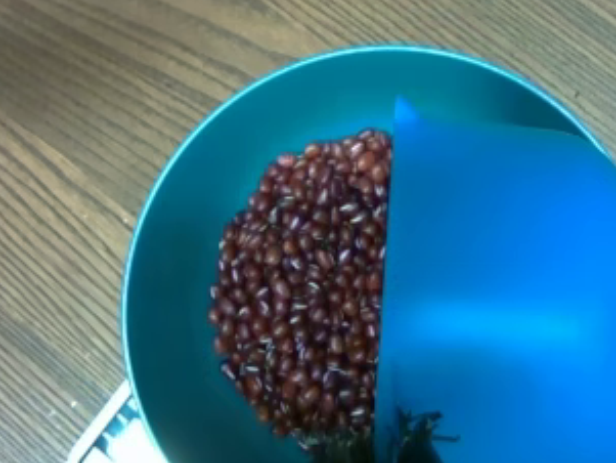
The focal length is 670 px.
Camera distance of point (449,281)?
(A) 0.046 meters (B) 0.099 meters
B
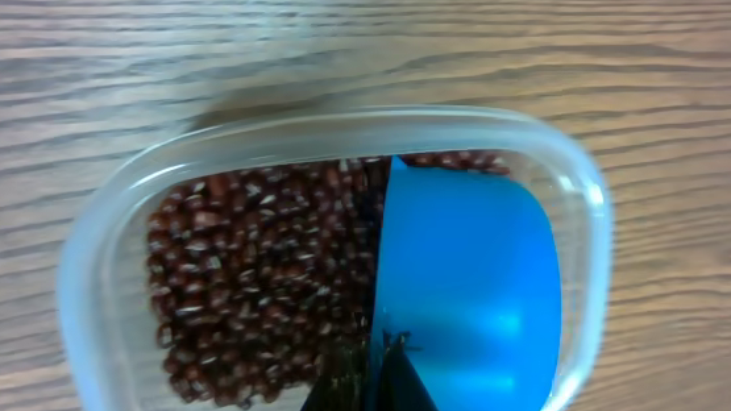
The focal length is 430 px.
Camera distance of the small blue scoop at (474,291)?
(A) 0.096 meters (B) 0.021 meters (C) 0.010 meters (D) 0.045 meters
A
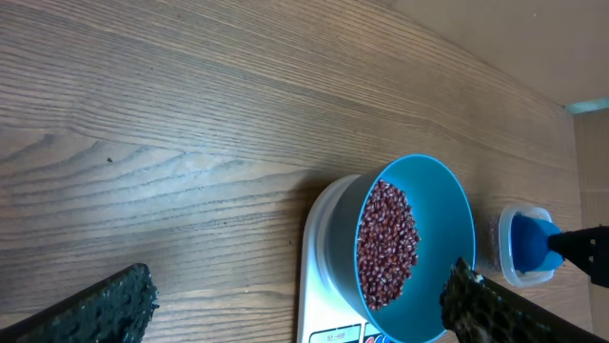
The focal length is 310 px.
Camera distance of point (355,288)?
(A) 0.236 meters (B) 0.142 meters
A
